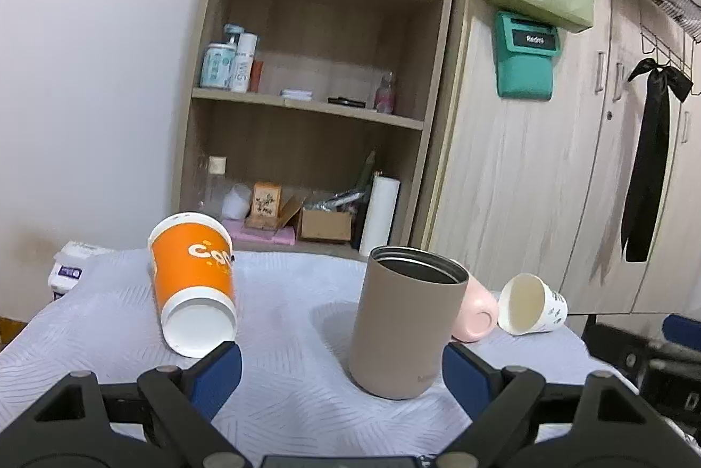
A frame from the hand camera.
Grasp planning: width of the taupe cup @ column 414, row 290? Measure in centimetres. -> approximately 7.2 centimetres
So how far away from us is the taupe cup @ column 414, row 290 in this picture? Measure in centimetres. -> approximately 26.2 centimetres
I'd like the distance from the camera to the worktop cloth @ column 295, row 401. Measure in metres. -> approximately 0.274 metres
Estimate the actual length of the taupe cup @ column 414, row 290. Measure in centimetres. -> approximately 12.0 centimetres
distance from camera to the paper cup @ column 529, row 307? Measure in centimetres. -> approximately 42.9 centimetres
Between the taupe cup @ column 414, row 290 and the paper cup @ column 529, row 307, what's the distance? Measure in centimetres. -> approximately 24.5 centimetres
